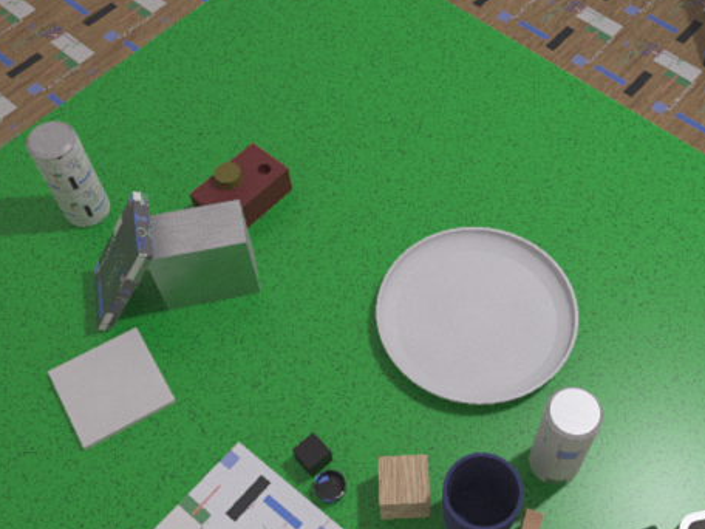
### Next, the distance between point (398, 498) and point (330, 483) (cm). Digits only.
8.9

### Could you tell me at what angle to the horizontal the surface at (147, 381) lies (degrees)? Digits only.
0

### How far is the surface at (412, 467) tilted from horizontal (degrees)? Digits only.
0

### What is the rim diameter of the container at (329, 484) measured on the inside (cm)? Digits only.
3.0

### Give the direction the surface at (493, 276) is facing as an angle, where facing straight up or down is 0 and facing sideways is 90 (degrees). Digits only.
0

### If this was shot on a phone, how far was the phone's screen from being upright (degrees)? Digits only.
57

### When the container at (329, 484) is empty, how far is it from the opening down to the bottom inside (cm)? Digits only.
1.0

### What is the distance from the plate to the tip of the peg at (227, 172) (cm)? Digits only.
1.4

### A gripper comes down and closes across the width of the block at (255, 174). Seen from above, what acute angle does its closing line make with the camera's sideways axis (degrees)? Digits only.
48

